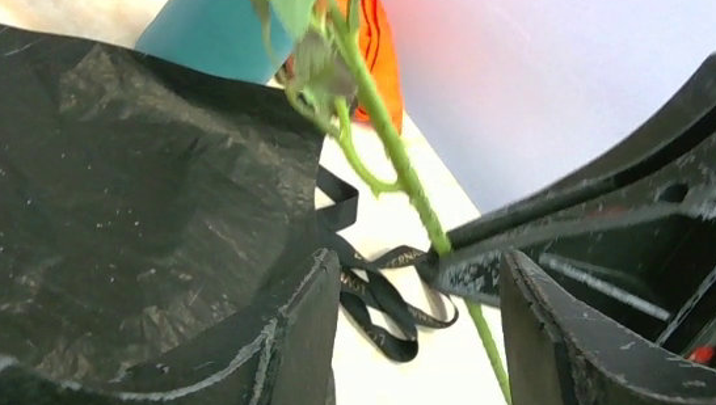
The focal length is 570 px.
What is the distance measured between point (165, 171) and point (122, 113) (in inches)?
2.06

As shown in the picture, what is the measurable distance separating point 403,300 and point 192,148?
22.3 cm

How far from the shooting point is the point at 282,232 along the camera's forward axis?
0.453 meters

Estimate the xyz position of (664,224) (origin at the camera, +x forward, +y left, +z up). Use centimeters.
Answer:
(17.3, -9.9, -0.7)

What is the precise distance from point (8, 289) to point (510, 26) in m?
0.610

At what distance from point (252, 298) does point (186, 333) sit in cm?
5.7

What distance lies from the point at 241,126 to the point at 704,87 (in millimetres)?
353

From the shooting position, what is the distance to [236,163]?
1.491 ft

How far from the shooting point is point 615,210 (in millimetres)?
167

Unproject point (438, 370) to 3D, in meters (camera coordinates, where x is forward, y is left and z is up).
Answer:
(0.519, -0.075, -0.154)

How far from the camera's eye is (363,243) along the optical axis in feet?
1.770

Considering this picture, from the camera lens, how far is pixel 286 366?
0.296ft

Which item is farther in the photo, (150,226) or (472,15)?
(472,15)

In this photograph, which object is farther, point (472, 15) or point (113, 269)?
point (472, 15)

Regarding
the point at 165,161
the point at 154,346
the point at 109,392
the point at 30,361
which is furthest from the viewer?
the point at 165,161

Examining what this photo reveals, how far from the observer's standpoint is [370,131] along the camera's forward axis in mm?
654

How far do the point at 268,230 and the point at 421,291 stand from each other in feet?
0.630

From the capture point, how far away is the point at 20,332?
1.026 ft

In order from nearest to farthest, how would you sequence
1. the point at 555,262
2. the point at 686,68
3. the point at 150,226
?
the point at 555,262 < the point at 150,226 < the point at 686,68

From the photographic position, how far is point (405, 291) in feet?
1.793

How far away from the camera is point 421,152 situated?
72.2cm

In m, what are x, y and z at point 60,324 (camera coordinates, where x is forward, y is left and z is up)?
(0.326, 0.160, -0.066)

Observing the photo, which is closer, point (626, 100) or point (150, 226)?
point (150, 226)
